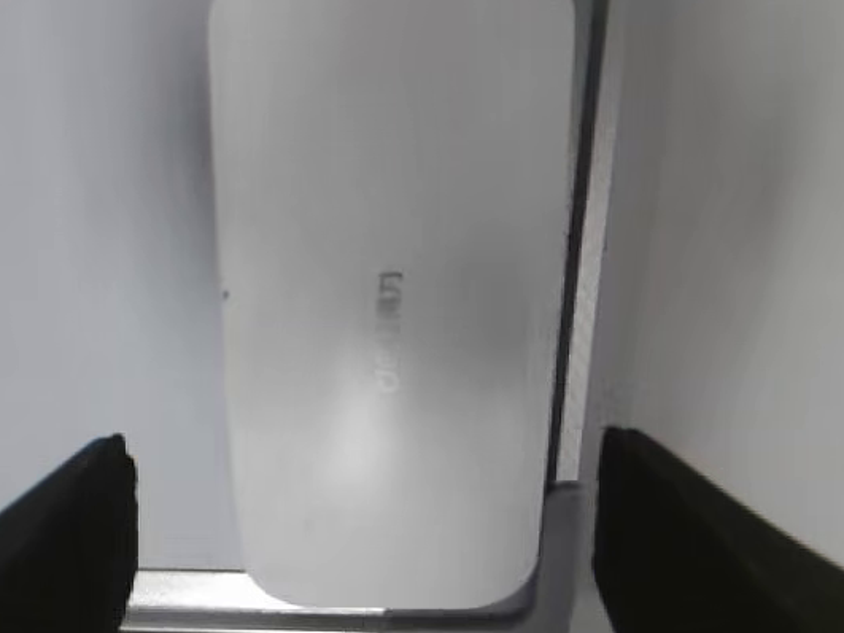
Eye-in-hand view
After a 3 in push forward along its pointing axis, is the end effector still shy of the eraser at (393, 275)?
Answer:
No
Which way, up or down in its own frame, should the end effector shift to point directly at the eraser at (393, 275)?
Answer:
Up
